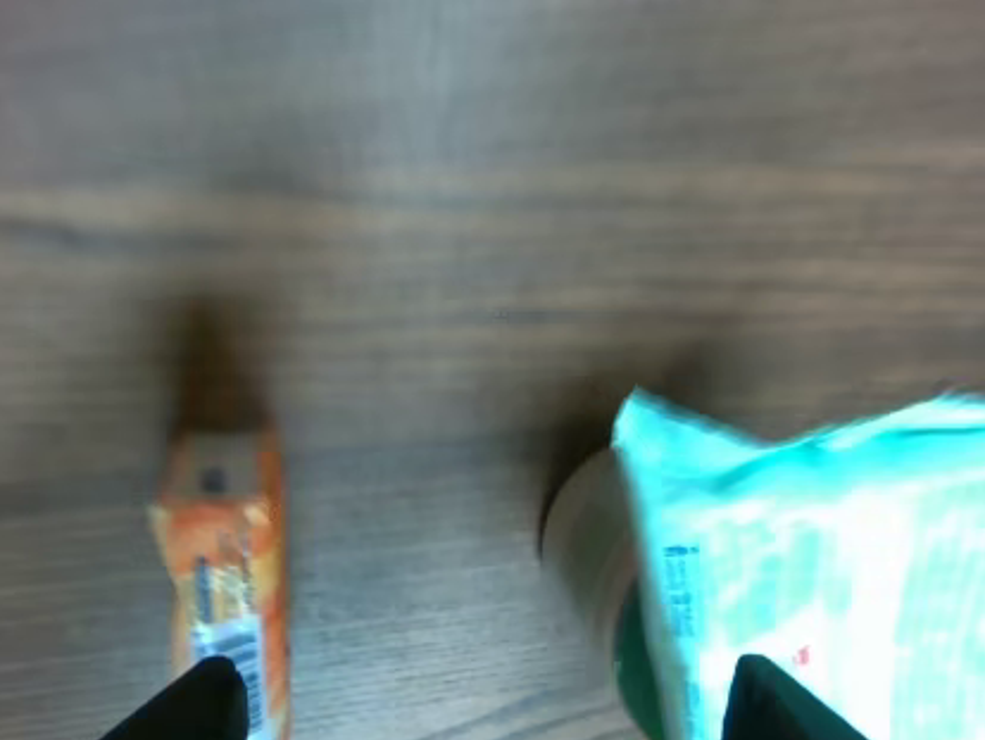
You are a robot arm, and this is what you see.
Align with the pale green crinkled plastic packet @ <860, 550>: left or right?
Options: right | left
right
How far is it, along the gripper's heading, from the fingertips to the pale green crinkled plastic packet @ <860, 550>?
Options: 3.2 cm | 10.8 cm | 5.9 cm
3.2 cm
